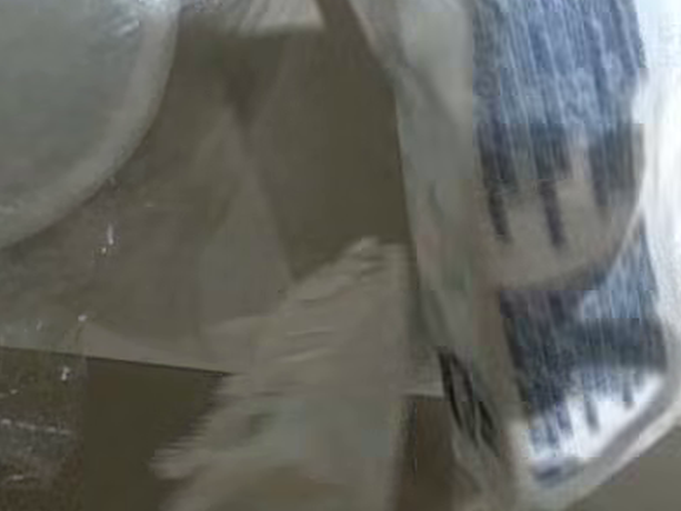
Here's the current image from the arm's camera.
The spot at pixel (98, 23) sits 16.7 centimetres from the camera.
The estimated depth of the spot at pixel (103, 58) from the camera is 16.9 centimetres.
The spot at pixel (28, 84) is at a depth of 16.9 centimetres.
